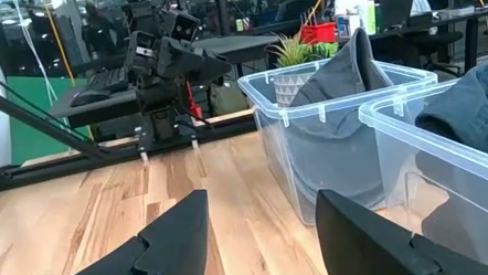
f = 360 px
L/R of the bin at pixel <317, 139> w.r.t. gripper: right
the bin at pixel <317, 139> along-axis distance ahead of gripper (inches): 10.2
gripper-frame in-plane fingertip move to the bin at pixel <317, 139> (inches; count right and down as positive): (3.1, 2.9)
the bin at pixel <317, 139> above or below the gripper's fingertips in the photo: above
